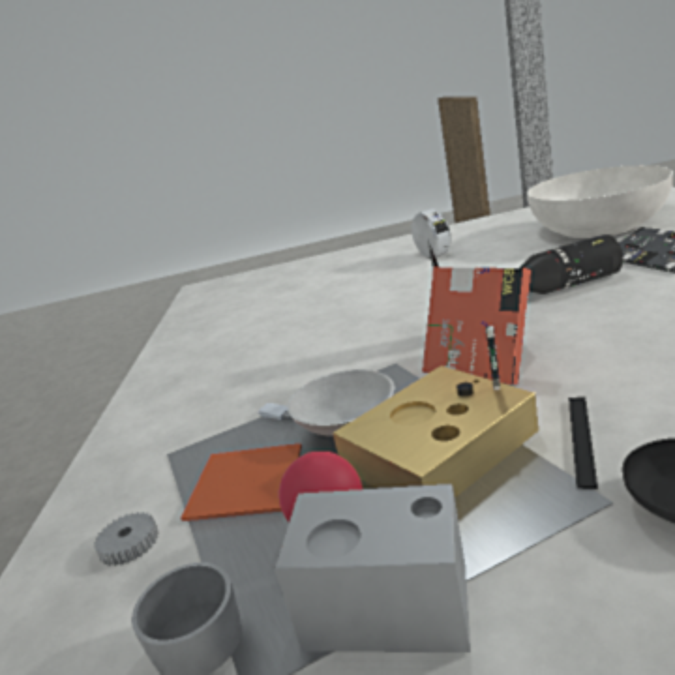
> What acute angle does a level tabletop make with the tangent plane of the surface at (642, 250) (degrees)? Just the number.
15
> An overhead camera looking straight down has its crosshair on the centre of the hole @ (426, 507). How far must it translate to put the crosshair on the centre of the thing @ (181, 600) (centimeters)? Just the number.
17.1
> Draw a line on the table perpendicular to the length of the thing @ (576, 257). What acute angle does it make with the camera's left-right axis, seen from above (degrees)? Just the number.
82
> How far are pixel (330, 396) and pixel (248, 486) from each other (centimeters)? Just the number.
15.5
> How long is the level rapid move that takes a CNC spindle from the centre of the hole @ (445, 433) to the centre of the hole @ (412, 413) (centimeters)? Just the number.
4.7
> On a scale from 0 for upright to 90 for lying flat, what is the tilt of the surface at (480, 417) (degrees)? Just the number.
89
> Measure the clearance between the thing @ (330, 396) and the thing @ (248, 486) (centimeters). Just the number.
1.5
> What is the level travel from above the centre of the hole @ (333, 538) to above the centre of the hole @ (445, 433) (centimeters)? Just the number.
16.6
